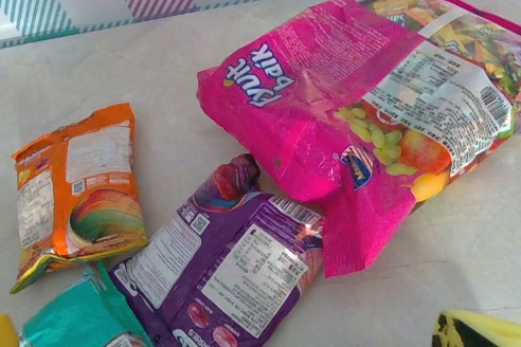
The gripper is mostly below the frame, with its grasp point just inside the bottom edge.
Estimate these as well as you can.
Q: Sideways distance, fingertips to the purple packet @ (229, 288)?
A: right by 0.6 centimeters
Q: Check the distance from my fingertips to the pink packet @ (381, 103).
A: 25.3 centimeters
Q: How deep is the purple packet @ (229, 288) relative to the fingertips, in the gripper's pointing direction?
A: 15.1 centimeters
